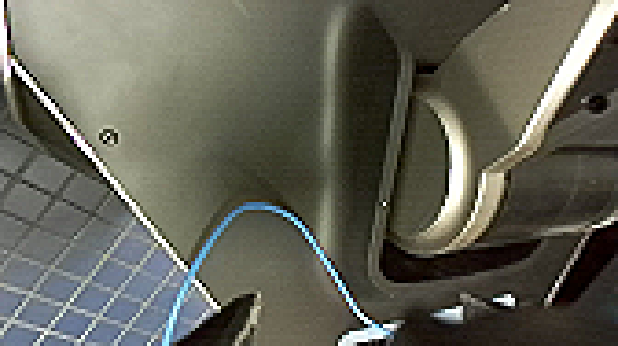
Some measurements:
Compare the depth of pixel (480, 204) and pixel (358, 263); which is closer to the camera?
Pixel (480, 204).
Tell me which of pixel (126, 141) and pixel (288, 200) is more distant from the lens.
Pixel (288, 200).
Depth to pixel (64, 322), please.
About 52.1 cm.
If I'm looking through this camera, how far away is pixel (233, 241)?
About 22.9 cm.
